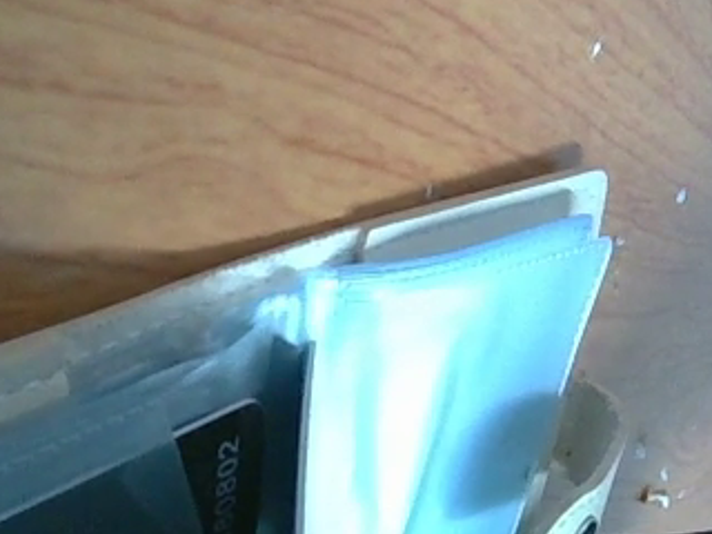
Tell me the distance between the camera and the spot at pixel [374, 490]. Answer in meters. 0.119
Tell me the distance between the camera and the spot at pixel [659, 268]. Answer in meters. 0.196
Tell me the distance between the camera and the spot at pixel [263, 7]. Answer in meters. 0.085
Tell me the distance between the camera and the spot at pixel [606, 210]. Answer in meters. 0.163
